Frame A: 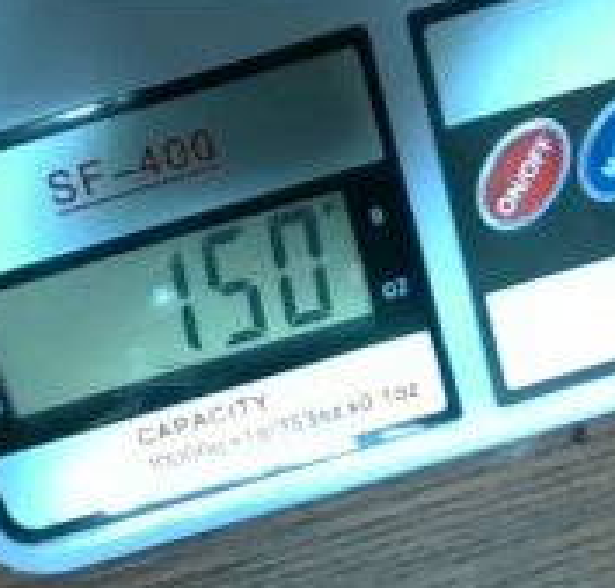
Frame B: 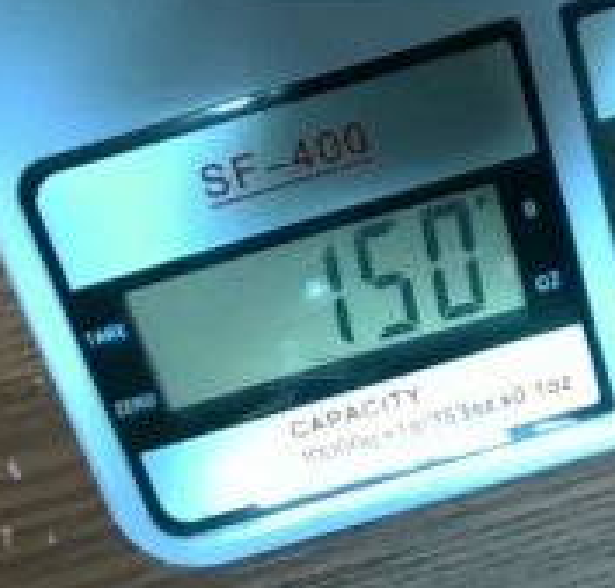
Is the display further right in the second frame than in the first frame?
Yes
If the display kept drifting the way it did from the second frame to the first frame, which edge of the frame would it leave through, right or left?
Left
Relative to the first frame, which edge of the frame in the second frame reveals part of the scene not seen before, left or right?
Left
